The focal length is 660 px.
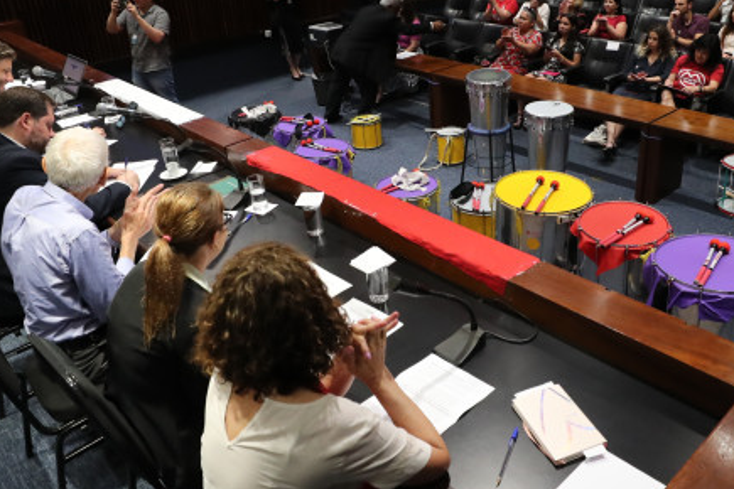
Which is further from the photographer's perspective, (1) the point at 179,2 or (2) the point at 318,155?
(1) the point at 179,2

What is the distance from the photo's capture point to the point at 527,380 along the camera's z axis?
1.88 meters

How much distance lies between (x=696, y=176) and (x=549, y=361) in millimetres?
3720

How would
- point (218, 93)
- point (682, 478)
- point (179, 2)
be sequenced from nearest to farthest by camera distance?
point (682, 478) → point (218, 93) → point (179, 2)

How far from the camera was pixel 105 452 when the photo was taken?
2.95m

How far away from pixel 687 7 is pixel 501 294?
15.7ft

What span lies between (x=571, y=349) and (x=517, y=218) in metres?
1.28

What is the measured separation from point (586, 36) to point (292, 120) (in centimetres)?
293

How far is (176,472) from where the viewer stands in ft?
6.81

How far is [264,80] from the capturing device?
26.9ft

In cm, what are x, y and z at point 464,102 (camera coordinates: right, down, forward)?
(92, -133, 596)

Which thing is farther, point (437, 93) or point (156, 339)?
point (437, 93)

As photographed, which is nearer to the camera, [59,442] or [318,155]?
[59,442]

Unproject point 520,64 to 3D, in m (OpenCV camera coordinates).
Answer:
(1.49, -1.74, 6.13)

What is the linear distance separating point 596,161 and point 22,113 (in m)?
4.23

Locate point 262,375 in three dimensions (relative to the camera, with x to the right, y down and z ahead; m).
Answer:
(-0.20, 0.25, 1.34)

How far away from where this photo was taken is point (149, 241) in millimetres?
2883

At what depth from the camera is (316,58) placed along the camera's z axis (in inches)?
272

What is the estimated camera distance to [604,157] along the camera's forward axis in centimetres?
541

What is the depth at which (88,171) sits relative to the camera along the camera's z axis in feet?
8.94

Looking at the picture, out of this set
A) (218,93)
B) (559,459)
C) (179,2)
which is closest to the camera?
(559,459)

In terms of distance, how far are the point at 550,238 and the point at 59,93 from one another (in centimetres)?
369

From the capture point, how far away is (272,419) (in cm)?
134
